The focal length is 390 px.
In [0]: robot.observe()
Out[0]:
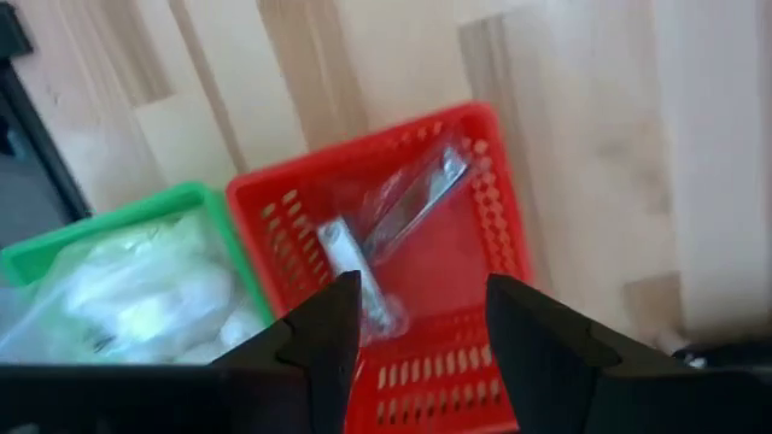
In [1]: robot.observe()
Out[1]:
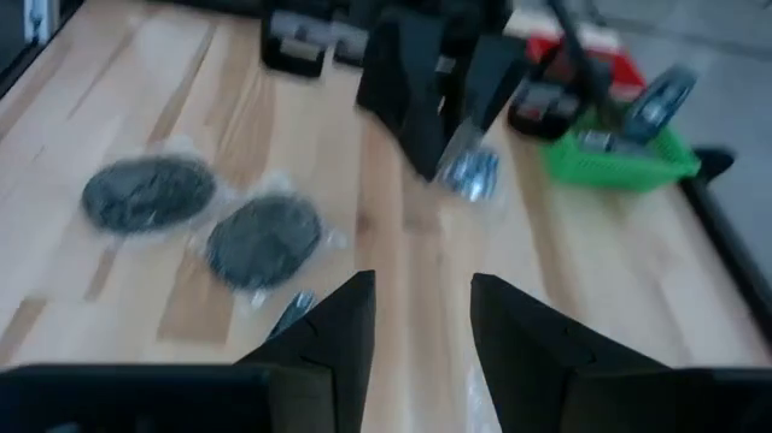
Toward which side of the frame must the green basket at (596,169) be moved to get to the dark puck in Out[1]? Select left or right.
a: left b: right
a: left
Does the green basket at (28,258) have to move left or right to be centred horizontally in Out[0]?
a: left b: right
b: right
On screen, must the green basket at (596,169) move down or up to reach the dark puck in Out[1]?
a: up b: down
b: down
